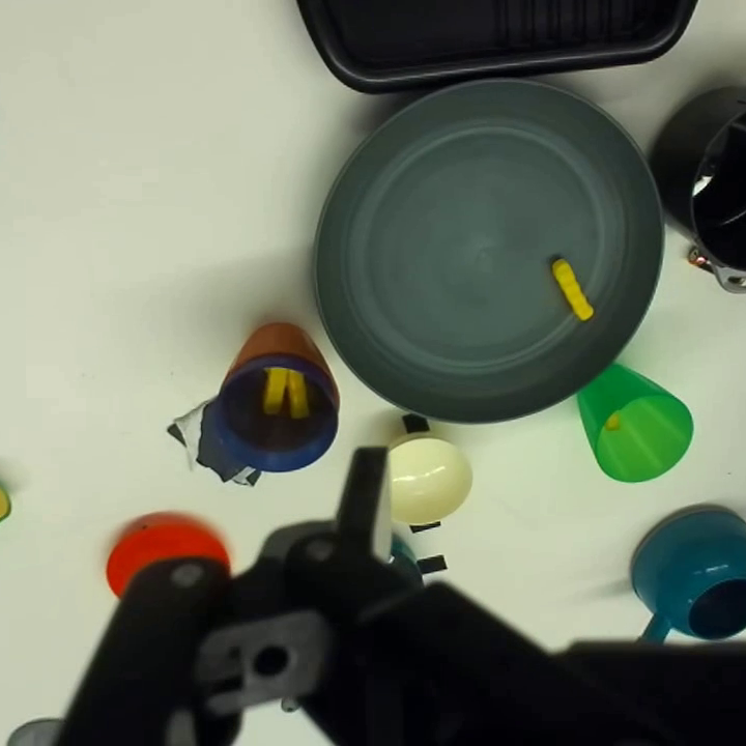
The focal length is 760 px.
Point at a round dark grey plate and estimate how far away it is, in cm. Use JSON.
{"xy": [460, 227], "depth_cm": 54.1}
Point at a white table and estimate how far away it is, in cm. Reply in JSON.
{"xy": [35, 281], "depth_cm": 50.9}
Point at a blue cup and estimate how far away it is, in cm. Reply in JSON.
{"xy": [280, 452], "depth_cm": 49.1}
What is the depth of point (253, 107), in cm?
48.4
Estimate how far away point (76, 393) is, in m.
0.550
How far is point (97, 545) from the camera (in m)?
0.612
